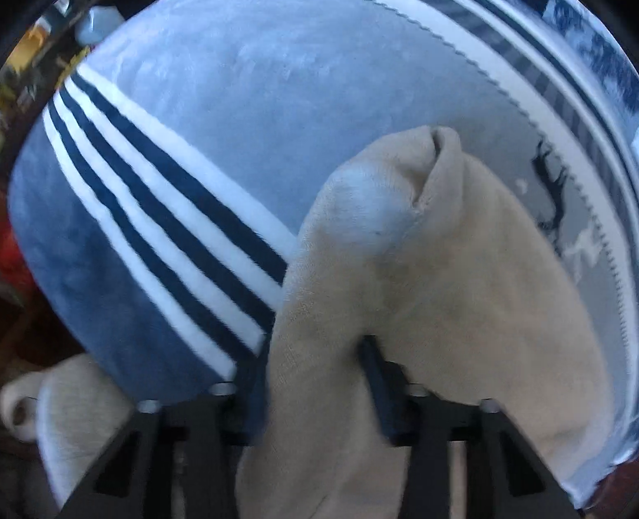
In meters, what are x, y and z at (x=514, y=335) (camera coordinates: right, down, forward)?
(0.119, 0.044, 0.116)

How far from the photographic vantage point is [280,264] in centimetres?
11.9

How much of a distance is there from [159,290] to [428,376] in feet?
0.49

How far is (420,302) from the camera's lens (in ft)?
0.38

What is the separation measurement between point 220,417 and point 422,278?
10.2 centimetres

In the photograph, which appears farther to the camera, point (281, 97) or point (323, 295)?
point (281, 97)

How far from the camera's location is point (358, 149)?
0.12 metres

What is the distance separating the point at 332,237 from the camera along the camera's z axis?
0.344ft

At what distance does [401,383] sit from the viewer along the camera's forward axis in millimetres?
77

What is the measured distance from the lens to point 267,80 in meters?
0.13

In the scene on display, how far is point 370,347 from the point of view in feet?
0.32

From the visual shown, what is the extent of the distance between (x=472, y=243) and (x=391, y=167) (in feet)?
0.20

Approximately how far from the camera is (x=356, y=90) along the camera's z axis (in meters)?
0.13

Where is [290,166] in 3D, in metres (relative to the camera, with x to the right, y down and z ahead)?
(-0.015, -0.048, 0.123)

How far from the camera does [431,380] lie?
0.368ft

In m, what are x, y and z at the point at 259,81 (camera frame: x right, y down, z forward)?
(-0.037, -0.112, 0.127)

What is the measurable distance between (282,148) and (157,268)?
0.09 m

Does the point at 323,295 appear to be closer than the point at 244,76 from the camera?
Yes

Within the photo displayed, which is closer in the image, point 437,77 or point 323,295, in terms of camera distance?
point 323,295

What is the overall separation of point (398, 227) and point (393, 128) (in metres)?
0.07

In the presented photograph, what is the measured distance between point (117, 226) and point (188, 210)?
0.06 m
